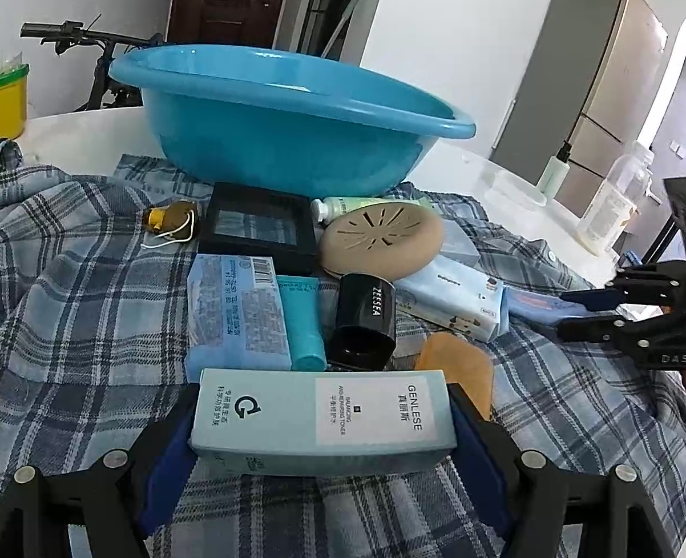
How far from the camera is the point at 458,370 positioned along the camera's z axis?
0.164m

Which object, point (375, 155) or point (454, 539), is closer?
point (454, 539)

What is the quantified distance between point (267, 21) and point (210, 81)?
13.144 ft

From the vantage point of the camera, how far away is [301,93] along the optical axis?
0.168 meters

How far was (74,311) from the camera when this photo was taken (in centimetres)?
14.4

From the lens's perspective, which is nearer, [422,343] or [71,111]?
[422,343]

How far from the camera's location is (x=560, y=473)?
6.3 centimetres

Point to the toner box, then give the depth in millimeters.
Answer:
[325, 419], 96 millimeters

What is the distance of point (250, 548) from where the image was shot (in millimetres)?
94

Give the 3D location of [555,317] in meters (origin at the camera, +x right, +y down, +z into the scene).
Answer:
(0.158, 0.026, 0.226)

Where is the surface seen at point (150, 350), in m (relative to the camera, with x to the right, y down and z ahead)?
(-0.090, 0.033, 0.144)

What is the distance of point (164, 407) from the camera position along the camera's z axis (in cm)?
12.5

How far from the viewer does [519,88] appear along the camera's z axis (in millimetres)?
1564

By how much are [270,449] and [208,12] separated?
13.687ft

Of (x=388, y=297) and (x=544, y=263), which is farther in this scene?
(x=544, y=263)

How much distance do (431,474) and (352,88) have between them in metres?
0.443

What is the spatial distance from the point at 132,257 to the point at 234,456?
150mm

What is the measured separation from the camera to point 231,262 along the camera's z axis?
0.557ft
